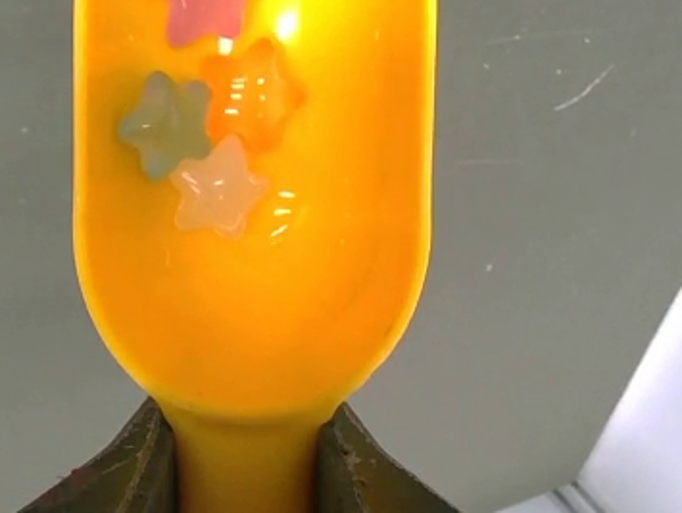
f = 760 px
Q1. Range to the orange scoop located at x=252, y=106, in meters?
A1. 0.113 meters

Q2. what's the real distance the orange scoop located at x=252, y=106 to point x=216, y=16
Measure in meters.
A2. 0.014 meters

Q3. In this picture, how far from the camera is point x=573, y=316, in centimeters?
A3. 57.6 centimeters

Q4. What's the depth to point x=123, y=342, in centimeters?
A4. 11.3 centimeters

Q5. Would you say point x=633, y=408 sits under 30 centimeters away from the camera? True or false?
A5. false

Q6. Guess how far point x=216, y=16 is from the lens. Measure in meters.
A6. 0.112 meters

